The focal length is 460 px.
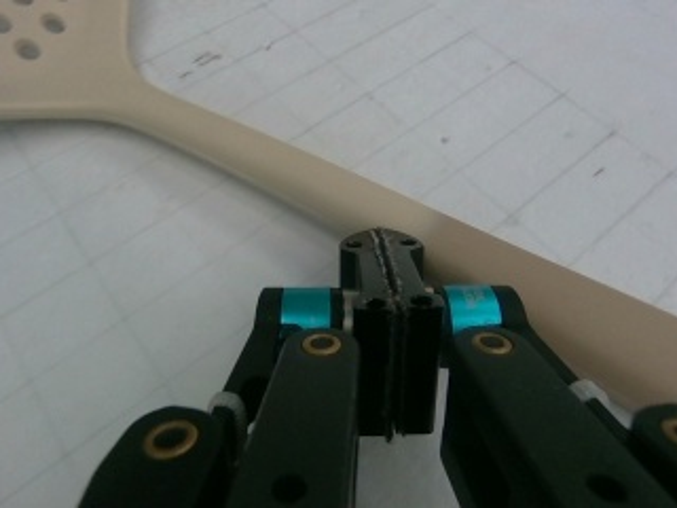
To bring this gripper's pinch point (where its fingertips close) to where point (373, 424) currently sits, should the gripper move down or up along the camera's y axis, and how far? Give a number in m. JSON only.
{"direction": "down", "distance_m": 0.022}

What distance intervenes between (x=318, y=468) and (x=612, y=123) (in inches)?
5.51

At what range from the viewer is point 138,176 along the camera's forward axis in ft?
0.421

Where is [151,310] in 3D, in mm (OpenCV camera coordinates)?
(-45, 14, 110)

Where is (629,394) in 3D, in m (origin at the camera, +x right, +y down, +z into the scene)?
(0.057, 0.028, 0.091)

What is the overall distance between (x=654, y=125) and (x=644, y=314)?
0.246 ft

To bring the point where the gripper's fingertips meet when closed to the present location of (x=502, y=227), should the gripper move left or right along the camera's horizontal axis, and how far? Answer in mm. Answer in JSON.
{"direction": "right", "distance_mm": 36}

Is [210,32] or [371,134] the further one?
[210,32]

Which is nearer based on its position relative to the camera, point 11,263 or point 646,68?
point 11,263

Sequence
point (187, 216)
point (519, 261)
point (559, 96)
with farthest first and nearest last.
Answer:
point (559, 96), point (187, 216), point (519, 261)

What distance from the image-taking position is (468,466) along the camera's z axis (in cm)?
6.8

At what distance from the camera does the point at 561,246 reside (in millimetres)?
120

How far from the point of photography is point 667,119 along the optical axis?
141 millimetres

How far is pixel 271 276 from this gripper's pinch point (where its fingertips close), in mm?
23

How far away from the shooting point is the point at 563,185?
129 mm

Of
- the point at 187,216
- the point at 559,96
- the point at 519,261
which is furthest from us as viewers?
the point at 559,96

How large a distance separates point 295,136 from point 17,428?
0.100 meters

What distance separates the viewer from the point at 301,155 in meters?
0.127

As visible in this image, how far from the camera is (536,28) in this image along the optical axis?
6.33 inches

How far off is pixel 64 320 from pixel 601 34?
0.189m

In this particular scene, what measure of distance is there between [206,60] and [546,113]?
0.362 ft

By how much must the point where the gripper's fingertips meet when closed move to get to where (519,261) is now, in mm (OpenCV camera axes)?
(33, -5, -12)

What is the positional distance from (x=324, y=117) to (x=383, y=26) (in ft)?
0.156

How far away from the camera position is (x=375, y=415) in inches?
3.03

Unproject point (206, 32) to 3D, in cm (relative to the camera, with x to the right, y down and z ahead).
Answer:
(-4.6, -7.7, 15.8)

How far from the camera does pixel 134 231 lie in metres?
0.120

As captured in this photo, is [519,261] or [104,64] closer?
[519,261]
